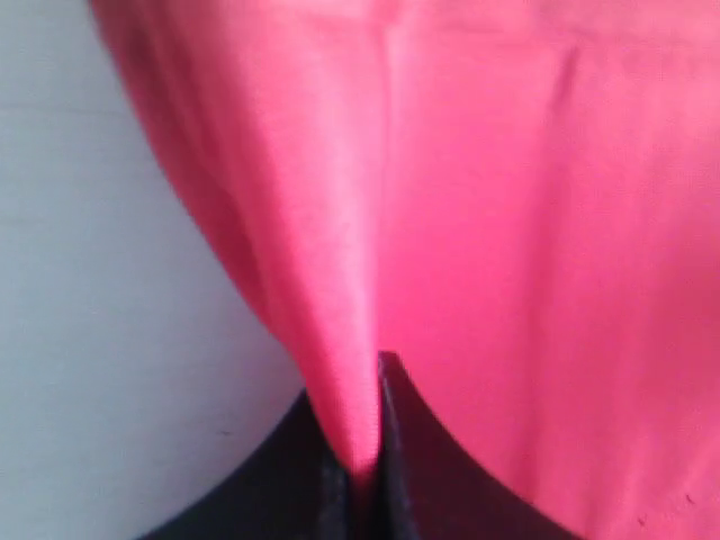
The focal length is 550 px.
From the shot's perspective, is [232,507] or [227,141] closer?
[232,507]

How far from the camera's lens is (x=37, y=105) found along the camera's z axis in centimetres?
14.1

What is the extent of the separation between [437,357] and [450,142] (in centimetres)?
7.9

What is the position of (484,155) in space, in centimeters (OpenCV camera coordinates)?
(4.4, -3.1, 19.2)

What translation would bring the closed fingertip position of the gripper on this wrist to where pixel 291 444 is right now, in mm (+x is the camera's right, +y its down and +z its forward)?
(-11, -3, -40)

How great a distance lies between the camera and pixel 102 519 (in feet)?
0.57

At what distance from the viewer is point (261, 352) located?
0.18m

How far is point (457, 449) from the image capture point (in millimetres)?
80

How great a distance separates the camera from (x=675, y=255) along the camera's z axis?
24.6 centimetres

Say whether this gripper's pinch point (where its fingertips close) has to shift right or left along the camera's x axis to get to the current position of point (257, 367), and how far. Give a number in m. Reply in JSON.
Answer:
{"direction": "left", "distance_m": 0.034}

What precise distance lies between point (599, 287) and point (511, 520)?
0.622 feet

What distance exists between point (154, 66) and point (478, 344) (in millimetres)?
147

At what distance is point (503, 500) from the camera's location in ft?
0.22

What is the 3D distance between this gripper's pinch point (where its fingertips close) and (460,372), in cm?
10.2

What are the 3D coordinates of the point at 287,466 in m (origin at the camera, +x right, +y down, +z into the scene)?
(-0.009, 0.029, 0.074)

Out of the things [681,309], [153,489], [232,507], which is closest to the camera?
[232,507]

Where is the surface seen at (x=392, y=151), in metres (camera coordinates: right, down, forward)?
(0.011, -0.030, 0.179)

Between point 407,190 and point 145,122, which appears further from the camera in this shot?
point 407,190

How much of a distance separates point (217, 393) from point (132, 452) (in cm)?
3.0

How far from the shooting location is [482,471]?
75 mm

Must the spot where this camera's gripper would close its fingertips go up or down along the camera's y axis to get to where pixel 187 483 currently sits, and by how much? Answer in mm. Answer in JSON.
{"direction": "down", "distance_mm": 45}

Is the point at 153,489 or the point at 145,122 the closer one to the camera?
the point at 145,122

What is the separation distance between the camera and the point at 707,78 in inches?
8.92

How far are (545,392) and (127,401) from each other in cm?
16.3

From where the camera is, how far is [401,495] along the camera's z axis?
2.70 inches

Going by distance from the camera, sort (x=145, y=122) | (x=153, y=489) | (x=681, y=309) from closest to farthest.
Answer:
(x=145, y=122), (x=153, y=489), (x=681, y=309)
